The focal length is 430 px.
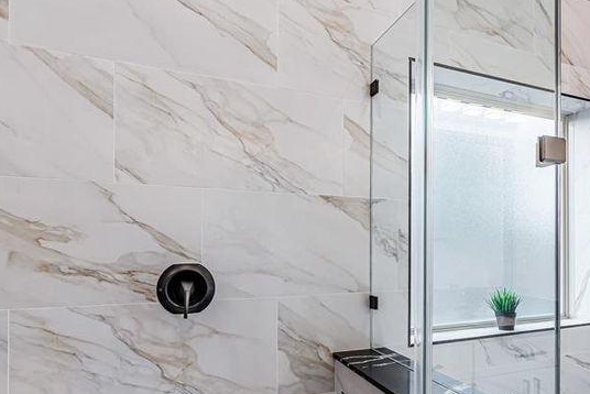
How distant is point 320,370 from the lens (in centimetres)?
124

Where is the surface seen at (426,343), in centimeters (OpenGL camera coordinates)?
(22, -25, -68)

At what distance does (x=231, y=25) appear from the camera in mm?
1288

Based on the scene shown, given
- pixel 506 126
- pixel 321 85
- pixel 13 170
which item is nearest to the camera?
pixel 506 126

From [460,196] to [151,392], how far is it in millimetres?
918

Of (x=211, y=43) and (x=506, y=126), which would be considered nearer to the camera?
(x=506, y=126)

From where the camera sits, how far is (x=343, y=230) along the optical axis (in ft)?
4.29

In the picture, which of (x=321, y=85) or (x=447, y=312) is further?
(x=321, y=85)

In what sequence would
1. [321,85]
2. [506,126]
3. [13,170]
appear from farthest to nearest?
[321,85] > [13,170] > [506,126]

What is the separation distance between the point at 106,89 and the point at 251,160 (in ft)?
1.25

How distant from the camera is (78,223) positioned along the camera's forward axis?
113 cm

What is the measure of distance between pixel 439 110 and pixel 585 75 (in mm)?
1309

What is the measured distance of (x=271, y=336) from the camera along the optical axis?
1213 mm

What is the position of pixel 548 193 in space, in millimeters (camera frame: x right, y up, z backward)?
(413, 7, -654)

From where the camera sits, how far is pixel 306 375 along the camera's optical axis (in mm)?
1229

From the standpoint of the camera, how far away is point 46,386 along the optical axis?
1071 mm

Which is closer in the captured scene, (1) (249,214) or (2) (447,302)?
(2) (447,302)

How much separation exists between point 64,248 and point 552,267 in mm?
1063

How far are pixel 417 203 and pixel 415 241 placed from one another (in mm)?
77

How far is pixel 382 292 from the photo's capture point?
1.28m

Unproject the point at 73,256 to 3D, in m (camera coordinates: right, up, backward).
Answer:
(-0.52, -0.15, -1.12)

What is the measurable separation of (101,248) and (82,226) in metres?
0.07

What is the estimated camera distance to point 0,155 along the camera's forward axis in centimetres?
111
